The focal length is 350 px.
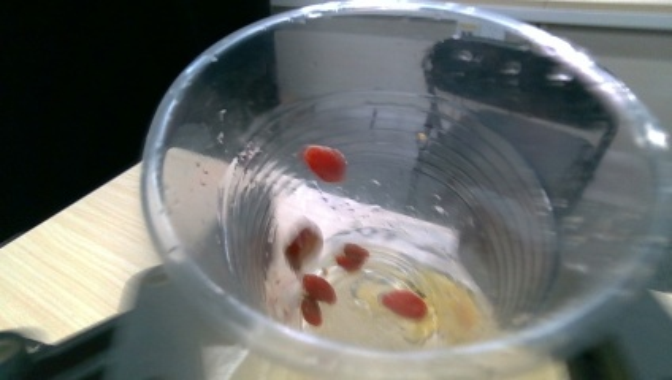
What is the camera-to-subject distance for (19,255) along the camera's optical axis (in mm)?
454

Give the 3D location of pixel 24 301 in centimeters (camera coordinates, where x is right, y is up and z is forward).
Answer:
(-36.6, -13.2, 40.3)

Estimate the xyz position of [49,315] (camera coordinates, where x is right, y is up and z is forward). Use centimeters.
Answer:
(-32.2, -14.3, 38.6)

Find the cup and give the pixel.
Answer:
[397, 206]

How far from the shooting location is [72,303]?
394 millimetres

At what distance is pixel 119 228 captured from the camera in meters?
0.485

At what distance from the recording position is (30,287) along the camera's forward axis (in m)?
0.416

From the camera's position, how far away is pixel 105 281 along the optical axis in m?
0.415

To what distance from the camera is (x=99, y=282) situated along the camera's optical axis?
414mm

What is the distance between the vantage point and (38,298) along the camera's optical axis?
403mm

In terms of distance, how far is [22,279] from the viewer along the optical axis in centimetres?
42.5
